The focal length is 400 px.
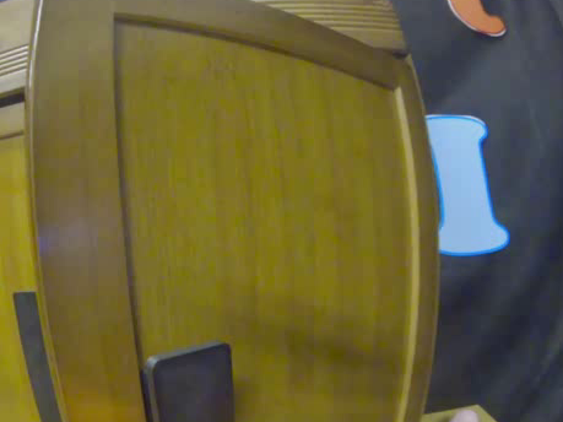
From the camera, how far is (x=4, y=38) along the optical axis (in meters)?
0.267

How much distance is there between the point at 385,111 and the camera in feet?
0.841

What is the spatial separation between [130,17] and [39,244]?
109 mm

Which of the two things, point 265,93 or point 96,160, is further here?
point 265,93

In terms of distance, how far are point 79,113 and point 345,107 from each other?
0.150 m

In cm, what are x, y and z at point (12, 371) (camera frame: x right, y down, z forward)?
(-23.6, 15.7, 26.2)

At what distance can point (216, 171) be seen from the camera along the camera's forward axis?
156mm

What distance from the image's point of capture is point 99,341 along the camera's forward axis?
0.375 ft

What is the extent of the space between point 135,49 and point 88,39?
0.066 ft

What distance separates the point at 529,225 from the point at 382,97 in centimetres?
64.5

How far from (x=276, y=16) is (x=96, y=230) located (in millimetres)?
154

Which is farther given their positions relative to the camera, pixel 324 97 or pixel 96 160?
pixel 324 97

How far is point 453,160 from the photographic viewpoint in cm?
69.1

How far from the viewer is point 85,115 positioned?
120mm

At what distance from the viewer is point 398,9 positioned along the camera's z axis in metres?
0.723

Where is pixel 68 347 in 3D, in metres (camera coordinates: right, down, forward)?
(-0.069, 0.049, 0.107)

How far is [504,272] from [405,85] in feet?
1.952

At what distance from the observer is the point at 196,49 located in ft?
0.511

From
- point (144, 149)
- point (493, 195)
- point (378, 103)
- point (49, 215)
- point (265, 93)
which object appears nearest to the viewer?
point (49, 215)

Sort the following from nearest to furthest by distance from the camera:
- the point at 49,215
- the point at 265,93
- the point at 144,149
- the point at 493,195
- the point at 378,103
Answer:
the point at 49,215 < the point at 144,149 < the point at 265,93 < the point at 378,103 < the point at 493,195

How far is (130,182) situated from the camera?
0.430ft

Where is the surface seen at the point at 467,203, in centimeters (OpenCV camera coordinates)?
(35.4, -3.0, 68.8)

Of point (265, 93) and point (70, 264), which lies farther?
point (265, 93)
